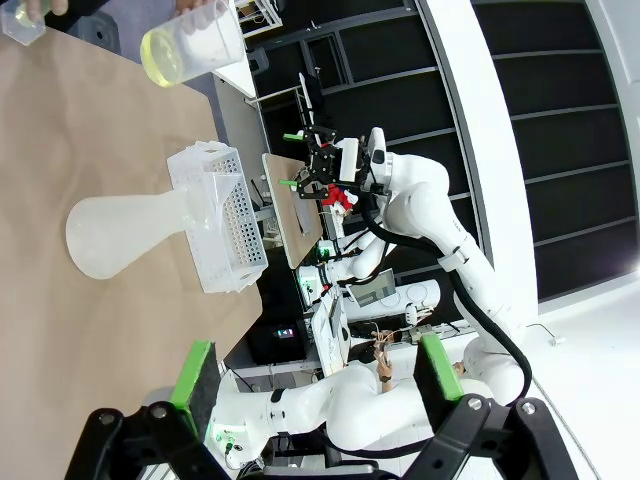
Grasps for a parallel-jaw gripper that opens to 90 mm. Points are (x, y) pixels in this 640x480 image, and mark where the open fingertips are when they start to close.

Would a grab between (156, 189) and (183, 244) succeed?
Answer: Yes

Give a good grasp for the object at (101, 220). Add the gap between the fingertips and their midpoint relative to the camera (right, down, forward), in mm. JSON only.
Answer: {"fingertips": [[160, 184], [177, 244]], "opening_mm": 66, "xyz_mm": [-159, -34, 361]}

